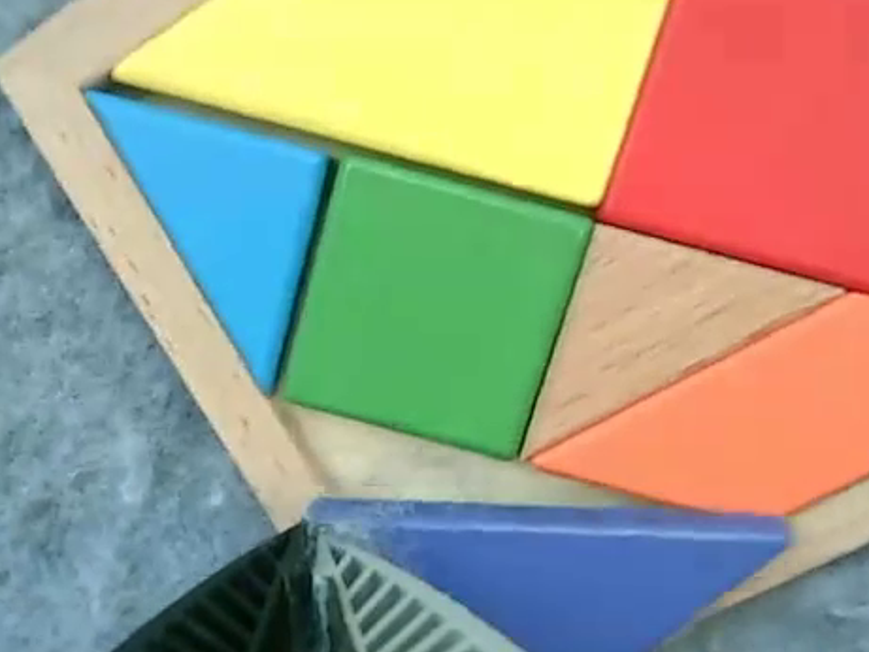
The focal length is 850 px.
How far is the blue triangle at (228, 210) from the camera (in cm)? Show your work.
Physical span ≈ 2.4 cm
Opposite edges: (176, 242), (325, 152)
Apparent span = √((325 - 176)² + (242 - 152)²) = 174 px
Depth = focal length · physical span / apparent span = 850 · 2.4 / 174 = 11.7 cm
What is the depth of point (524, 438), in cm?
12.4
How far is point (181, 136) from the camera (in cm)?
11.7
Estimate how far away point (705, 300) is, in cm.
11.6
